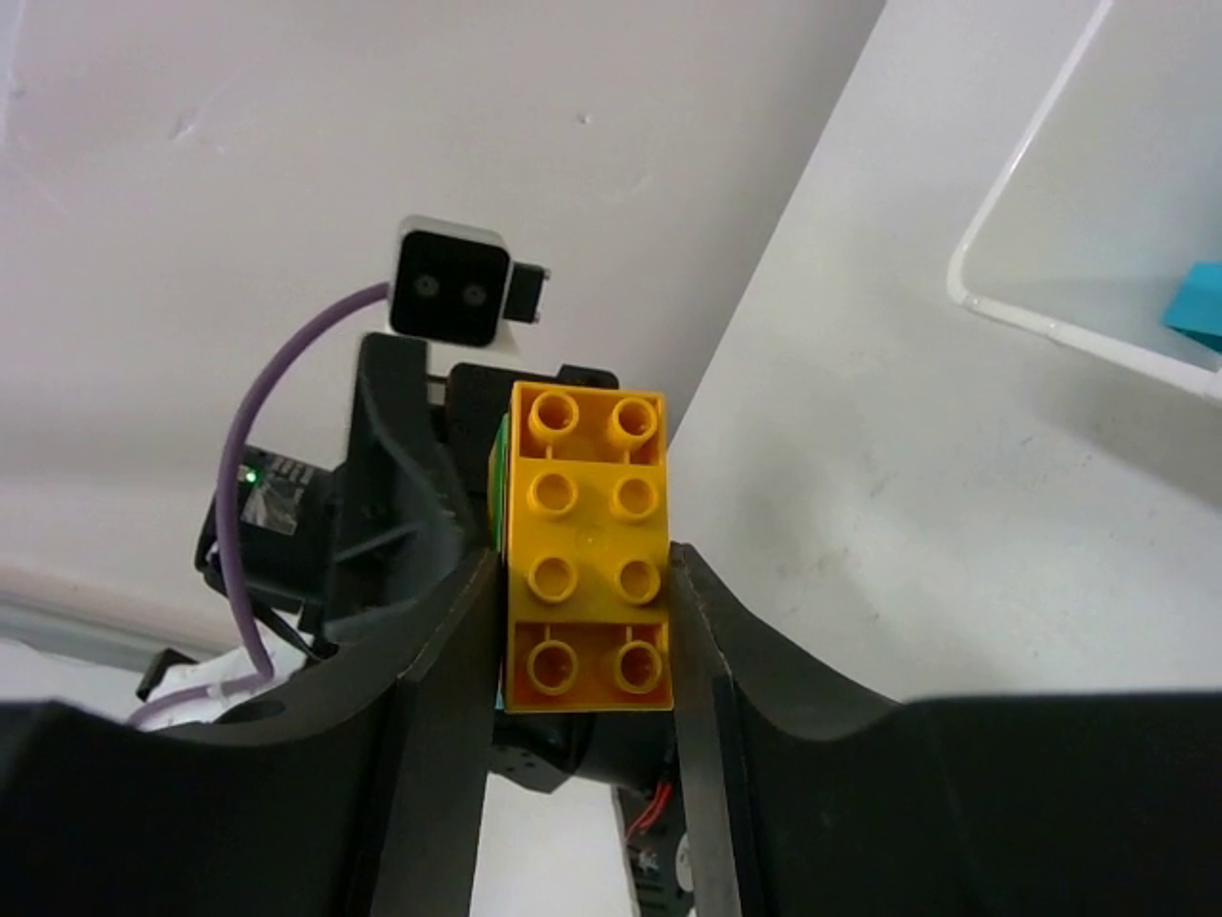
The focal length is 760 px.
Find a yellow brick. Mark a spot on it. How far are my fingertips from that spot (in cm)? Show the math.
Where the fingertips would meet: pixel (588, 561), depth ≈ 14.9 cm
Yellow brick: pixel (587, 545), depth ≈ 14.3 cm
Forward = object depth - fingertip depth = 14.3 - 14.9 = -0.6 cm
Right of the fingertips ≈ 0.0 cm
Down from the fingertips ≈ -0.4 cm
Straight-line distance = √(forward² + right² + down²) = √((-0.6)² + 0.0² + (-0.4)²) = 0.7 cm
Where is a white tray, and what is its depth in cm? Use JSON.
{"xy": [1100, 211], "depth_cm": 21.1}
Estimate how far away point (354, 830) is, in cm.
6.2
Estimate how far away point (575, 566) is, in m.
0.140
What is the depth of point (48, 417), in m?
0.607
